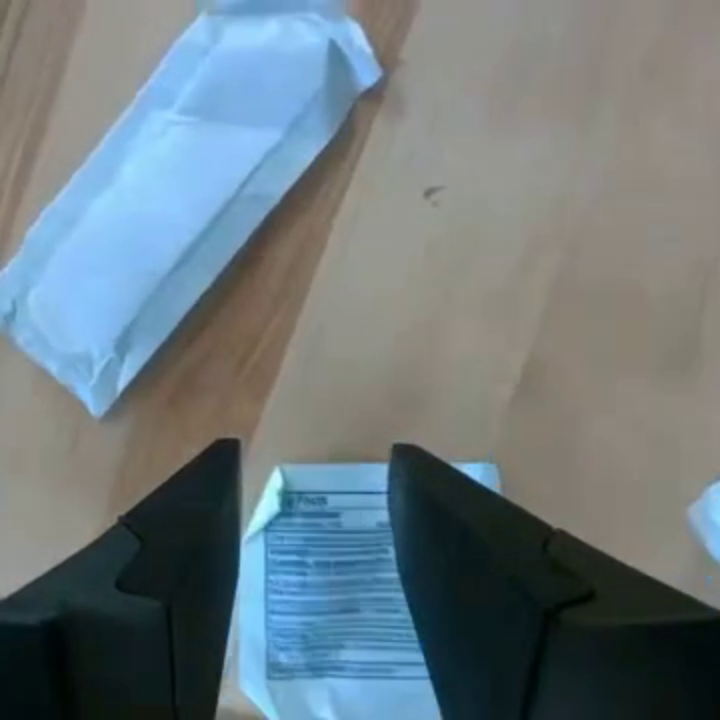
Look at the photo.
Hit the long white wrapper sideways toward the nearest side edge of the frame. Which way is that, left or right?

Left.

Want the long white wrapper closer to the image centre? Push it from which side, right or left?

Left.

